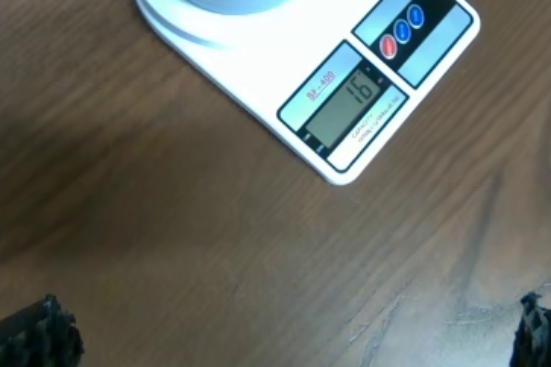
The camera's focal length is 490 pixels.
* **end effector to the scale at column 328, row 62 axial:** 0.233 meters.
* **the scale horizontal side vs hand:** Right.
